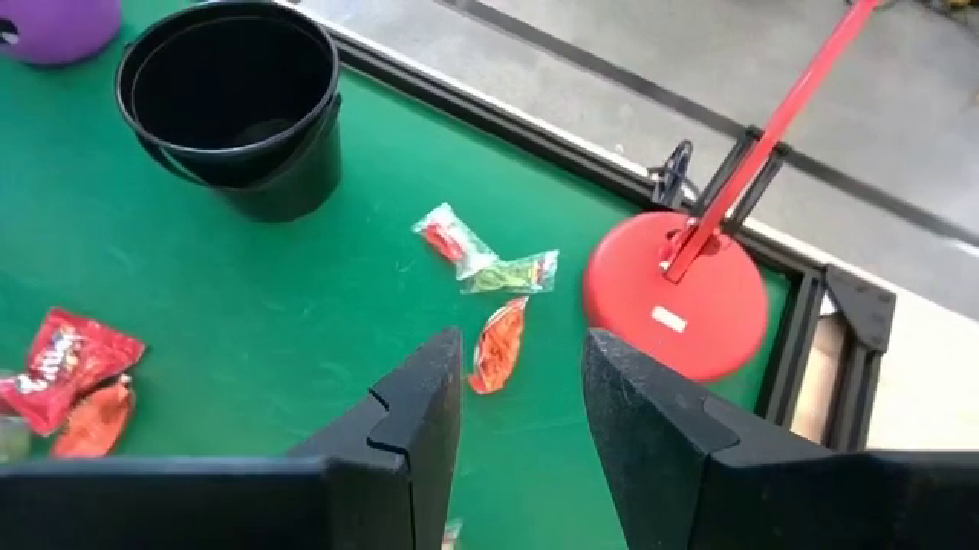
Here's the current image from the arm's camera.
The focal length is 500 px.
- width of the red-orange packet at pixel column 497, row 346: 1.2 inches
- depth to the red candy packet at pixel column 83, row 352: 13.9 inches
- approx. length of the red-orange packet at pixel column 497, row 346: 2.8 inches
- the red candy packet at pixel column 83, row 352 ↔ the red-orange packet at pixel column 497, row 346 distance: 11.7 inches
